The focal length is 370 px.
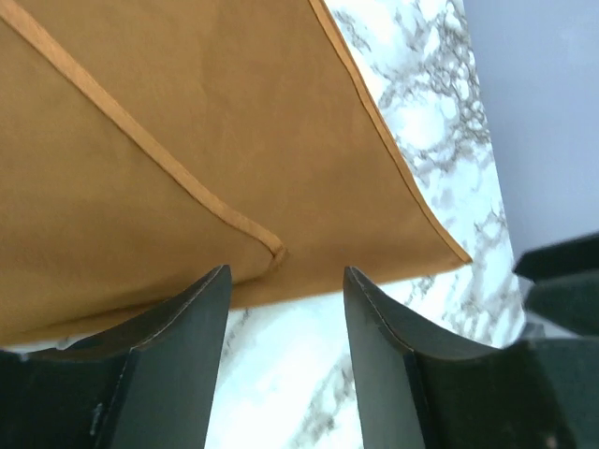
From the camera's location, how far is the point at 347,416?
25.9cm

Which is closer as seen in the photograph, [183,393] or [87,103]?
[183,393]

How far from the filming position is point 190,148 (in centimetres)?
17.7

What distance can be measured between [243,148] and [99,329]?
0.111 metres

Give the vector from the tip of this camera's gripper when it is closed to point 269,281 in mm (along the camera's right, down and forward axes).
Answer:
(-12, 11, 58)

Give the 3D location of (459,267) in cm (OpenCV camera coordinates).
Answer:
(15.1, 3.7, 35.2)

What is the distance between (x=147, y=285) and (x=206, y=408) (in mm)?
69

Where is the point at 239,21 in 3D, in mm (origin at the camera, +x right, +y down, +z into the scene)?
(-34, -112, 196)

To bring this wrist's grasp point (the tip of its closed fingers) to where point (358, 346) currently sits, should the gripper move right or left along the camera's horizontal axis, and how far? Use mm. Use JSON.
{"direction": "right", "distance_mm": 24}

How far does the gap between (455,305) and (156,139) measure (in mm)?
325

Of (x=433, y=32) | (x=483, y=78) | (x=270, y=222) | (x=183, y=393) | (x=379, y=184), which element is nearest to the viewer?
(x=183, y=393)

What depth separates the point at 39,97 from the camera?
13.5 centimetres

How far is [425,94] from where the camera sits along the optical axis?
0.332 meters

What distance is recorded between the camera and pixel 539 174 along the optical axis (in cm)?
43.6

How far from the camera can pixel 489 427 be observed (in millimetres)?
41

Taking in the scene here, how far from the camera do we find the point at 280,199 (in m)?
0.215

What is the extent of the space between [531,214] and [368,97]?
0.317 meters

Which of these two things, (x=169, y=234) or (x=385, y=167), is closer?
(x=169, y=234)

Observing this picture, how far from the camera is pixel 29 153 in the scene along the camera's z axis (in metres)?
0.133

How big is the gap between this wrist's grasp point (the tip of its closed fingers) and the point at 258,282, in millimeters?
58

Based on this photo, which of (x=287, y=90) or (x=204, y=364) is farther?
(x=287, y=90)

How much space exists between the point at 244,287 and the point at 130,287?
56mm

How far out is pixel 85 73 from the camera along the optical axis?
14.6 cm

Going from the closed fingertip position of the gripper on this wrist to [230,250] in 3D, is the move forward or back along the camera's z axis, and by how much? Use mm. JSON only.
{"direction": "forward", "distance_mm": 41}

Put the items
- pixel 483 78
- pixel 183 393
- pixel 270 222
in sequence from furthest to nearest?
1. pixel 483 78
2. pixel 270 222
3. pixel 183 393

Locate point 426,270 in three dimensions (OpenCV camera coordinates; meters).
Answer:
(0.107, 0.036, 0.315)

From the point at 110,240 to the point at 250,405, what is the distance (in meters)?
0.118
